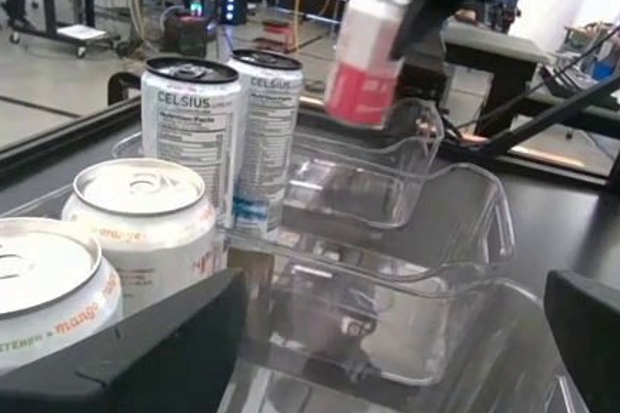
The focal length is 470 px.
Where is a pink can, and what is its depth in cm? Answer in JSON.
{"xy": [366, 70], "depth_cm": 41.7}
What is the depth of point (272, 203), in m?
0.373
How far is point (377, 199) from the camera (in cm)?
49.9
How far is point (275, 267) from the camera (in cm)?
27.2
